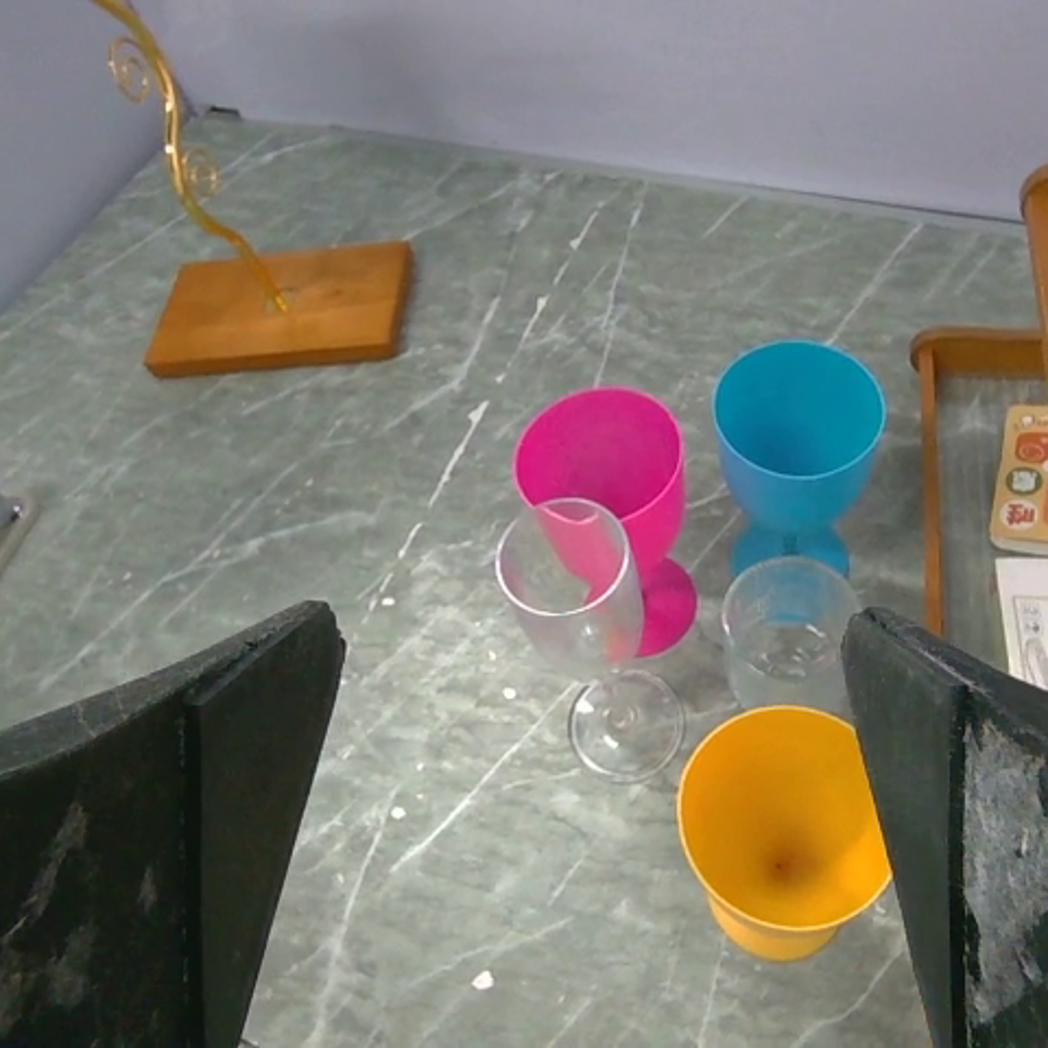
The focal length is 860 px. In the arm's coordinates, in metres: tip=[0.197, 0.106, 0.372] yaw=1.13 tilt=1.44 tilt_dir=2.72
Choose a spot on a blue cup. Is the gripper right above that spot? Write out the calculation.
Blue cup: pixel (798, 405)
Spot straight below the gripper: (693, 850)
Gap right in the picture ≈ 0.063 m
Gap up in the picture ≈ 0.233 m
Picture right, in the arm's axes = (cos(yaw), sin(yaw)) = (cos(1.13), sin(1.13)) = (0.427, 0.904)
Picture up, in the arm's axes = (-sin(yaw), cos(yaw)) = (-0.904, 0.427)
Move = gap right × picture right + gap up × picture up = 0.063 × (0.427, 0.904) + 0.233 × (-0.904, 0.427) = (-0.184, 0.156) m
Target = tip + move = (0.197, 0.106) + (-0.184, 0.156) = (0.013, 0.262) m
Length of the move = √((-0.184)² + 0.156²) = 0.241 m
Lined up (within 0.02 m)? 0.241 ≥ 0.02, so no
